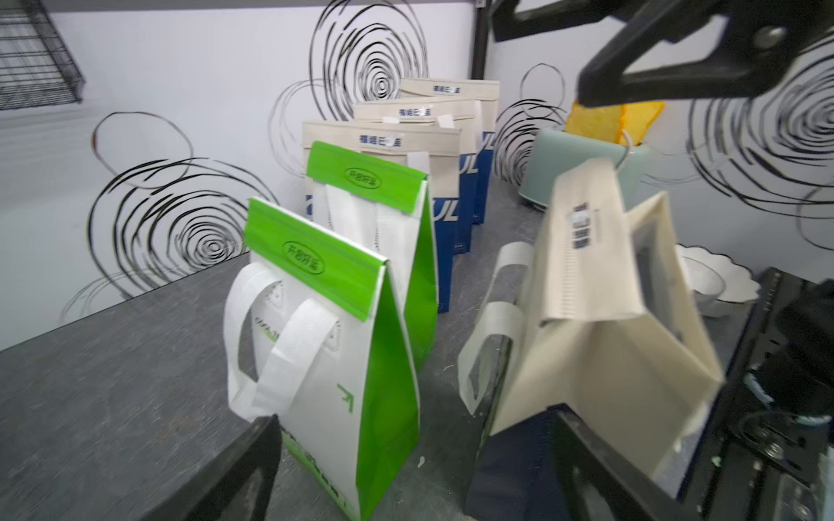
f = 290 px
Q: Gripper tips nearest to the looped handle at (265, 397) or the bag at (337, 382)?
[a] the looped handle
[b] the bag
A: b
